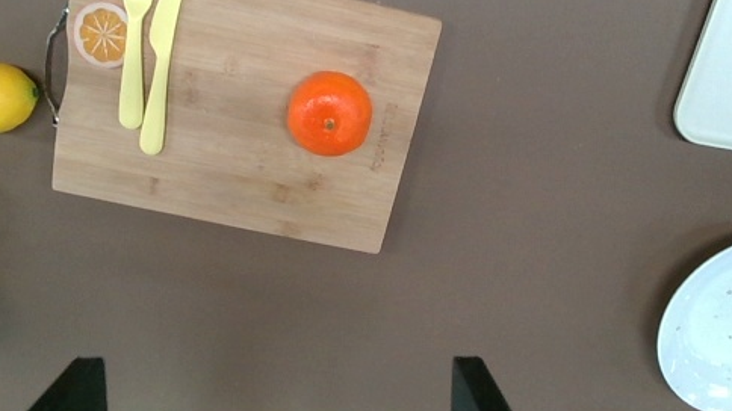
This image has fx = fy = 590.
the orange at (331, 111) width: 7.1 centimetres
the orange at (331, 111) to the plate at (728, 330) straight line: 51.0 centimetres
